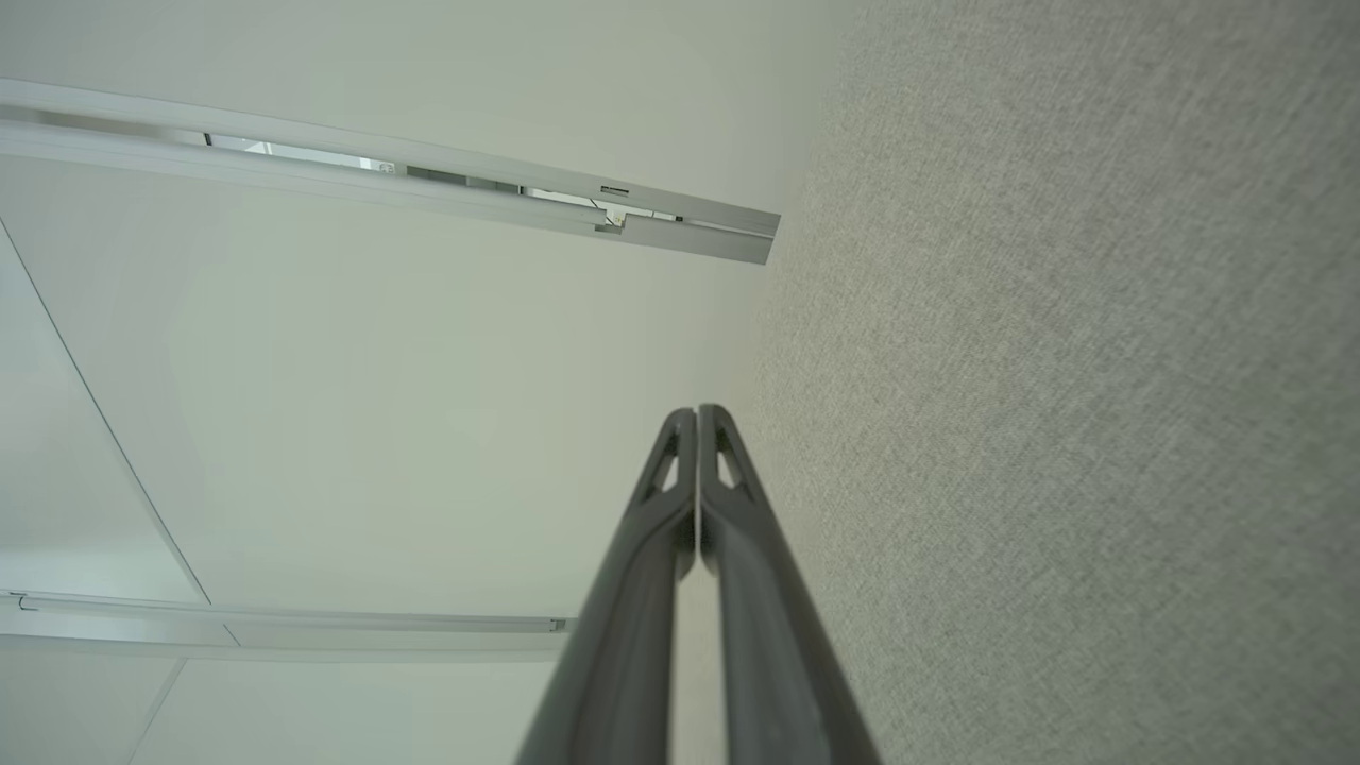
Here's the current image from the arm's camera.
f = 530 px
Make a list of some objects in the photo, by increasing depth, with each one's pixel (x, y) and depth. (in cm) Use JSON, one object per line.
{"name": "white ceiling light fixture", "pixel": [247, 149], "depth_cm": 62.0}
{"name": "white ceiling light fixture", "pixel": [252, 623], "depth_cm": 111.4}

